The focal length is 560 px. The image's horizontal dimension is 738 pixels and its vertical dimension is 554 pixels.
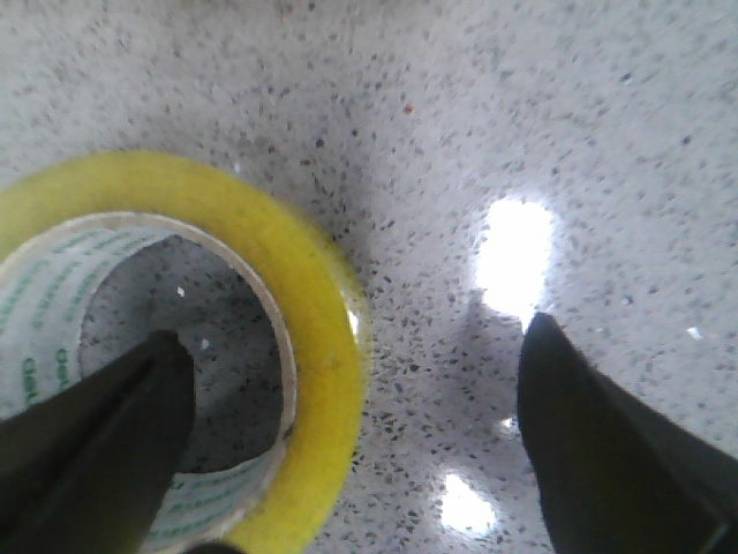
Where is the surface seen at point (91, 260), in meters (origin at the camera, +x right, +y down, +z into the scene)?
(-0.081, 0.003, 0.165)

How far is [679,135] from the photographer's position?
17.2 centimetres

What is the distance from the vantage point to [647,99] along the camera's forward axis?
0.173 m

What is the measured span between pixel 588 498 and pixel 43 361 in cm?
15.1

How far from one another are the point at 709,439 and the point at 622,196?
0.076m

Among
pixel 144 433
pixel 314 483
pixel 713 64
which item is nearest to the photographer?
pixel 144 433

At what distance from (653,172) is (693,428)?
77 mm

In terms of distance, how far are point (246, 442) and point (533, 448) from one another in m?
0.103

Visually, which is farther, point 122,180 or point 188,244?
point 188,244

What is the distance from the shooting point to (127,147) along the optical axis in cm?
18.3

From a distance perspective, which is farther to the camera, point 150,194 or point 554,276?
point 554,276

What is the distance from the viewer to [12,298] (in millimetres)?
145

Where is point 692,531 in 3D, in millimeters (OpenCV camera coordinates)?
(37, 32, 65)

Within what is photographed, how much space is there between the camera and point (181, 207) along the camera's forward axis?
5.23 inches

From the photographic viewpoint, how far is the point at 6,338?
149 millimetres

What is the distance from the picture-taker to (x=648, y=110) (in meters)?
0.173

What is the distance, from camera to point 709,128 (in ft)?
0.562

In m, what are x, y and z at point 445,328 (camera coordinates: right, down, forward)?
(0.023, 0.024, 0.175)

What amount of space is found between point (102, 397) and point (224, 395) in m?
0.101

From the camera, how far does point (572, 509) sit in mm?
90

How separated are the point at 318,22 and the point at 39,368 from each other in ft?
0.437

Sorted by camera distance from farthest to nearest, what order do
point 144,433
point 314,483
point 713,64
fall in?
1. point 713,64
2. point 314,483
3. point 144,433

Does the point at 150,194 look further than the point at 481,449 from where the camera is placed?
No
